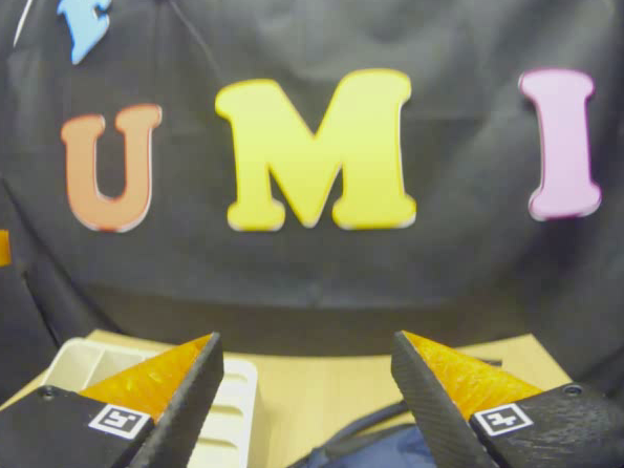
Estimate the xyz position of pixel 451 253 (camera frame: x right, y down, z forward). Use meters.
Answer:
(0.262, 0.042, 0.612)

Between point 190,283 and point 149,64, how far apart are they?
0.558 m

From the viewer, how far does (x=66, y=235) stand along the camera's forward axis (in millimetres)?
728

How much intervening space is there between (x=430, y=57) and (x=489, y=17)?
17.6 cm

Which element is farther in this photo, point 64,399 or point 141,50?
point 141,50

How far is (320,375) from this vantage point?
70.1 centimetres

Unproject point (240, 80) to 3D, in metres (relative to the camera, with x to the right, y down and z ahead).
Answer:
(-0.135, -0.334, 0.595)

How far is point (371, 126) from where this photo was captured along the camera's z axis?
1.903 feet

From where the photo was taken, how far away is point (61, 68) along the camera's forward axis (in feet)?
2.028

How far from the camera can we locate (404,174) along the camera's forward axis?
59.4 centimetres

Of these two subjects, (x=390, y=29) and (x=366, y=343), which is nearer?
(x=390, y=29)

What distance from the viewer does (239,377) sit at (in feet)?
1.457

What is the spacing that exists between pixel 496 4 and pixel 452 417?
2.501 feet

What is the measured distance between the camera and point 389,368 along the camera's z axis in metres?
0.698

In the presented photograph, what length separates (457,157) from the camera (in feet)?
1.860

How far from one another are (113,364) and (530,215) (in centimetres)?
80.4

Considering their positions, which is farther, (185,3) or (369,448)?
(185,3)
